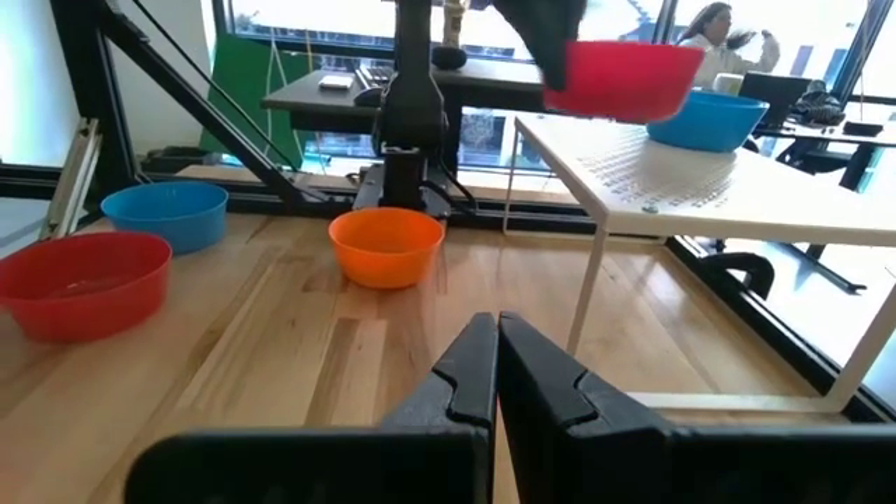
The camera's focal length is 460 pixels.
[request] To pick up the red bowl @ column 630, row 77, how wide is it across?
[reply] about 1.9in
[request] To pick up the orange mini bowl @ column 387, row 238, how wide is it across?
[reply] about 3.9in
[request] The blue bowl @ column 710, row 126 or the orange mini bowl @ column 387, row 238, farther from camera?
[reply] the orange mini bowl
